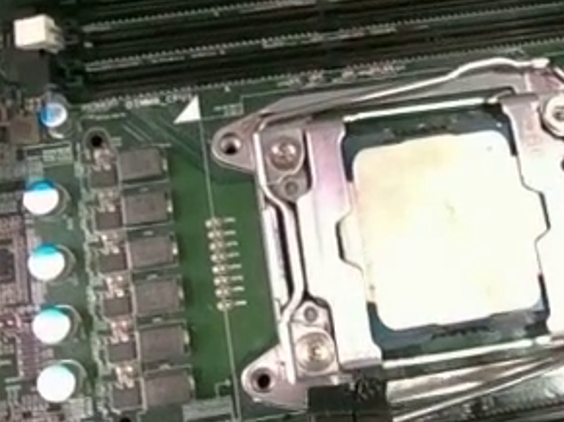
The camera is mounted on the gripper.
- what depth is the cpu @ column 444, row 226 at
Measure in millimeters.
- Close to 181 millimeters.
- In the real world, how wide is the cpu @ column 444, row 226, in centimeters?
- I'd say 4.8 centimeters.
